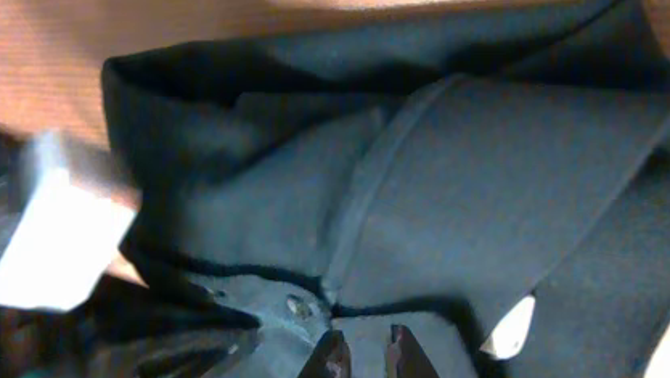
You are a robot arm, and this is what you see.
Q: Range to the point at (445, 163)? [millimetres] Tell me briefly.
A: In camera coordinates, the point at (445, 163) has a depth of 152 millimetres.
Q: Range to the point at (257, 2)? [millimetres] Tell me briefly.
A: In camera coordinates, the point at (257, 2) has a depth of 218 millimetres.
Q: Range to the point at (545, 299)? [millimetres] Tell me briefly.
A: In camera coordinates, the point at (545, 299) has a depth of 167 millimetres.
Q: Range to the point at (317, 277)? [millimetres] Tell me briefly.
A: In camera coordinates, the point at (317, 277) has a depth of 185 millimetres.
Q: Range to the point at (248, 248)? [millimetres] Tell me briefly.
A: In camera coordinates, the point at (248, 248) has a depth of 197 millimetres.
